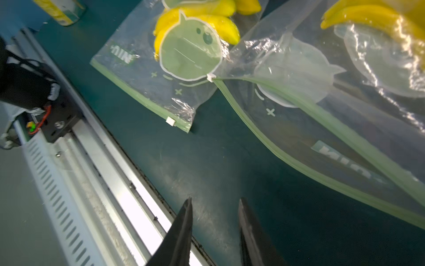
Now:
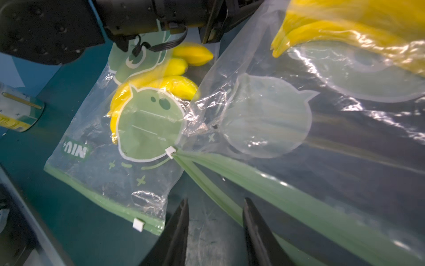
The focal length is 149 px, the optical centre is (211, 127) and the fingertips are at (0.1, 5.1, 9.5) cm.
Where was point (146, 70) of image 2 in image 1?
[197, 2]
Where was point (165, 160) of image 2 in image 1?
[198, 83]
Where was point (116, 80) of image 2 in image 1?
[165, 3]
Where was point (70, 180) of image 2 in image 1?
[114, 77]
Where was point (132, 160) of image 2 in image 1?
[172, 75]
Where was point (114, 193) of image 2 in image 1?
[154, 96]
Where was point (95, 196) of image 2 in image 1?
[136, 94]
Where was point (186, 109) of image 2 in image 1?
[223, 49]
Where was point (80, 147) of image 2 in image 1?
[126, 53]
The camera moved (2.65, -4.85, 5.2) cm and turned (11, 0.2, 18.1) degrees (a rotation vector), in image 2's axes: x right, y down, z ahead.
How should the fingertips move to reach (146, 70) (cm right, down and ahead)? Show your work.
In image 1: (197, 2)
Lens distortion: small, but non-square pixels can throw off triangulation
Depth by eye ~ 22.3 cm
Right of the camera ~ -9.7 cm
Down from the camera ~ -8.0 cm
Offset = (right, down, depth) - fingertips = (-9.7, -8.0, 22.3) - (0.1, 5.1, 9.5) = (-9.8, -13.1, 12.8) cm
Between the fingers? no
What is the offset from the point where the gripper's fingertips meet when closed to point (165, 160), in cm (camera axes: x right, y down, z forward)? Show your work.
In image 1: (198, 83)
Lens distortion: small, but non-square pixels can throw off triangulation
Depth by eye ~ 18.8 cm
Right of the camera ~ -5.9 cm
Down from the camera ~ 3.8 cm
Offset = (right, down, depth) - fingertips = (-5.9, 3.8, 18.8) - (0.1, 5.1, 9.5) = (-6.0, -1.3, 9.3) cm
Between the fingers? no
